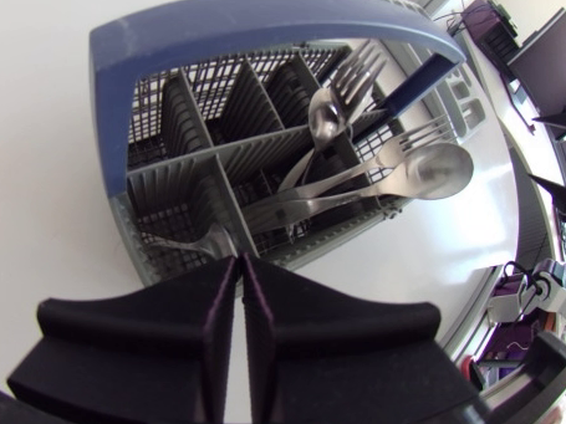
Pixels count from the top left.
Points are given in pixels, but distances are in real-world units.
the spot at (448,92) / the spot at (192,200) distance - 0.544 m
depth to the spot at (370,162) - 0.197 m
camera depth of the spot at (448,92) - 0.470 m
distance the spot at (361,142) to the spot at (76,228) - 0.266 m
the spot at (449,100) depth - 0.476 m
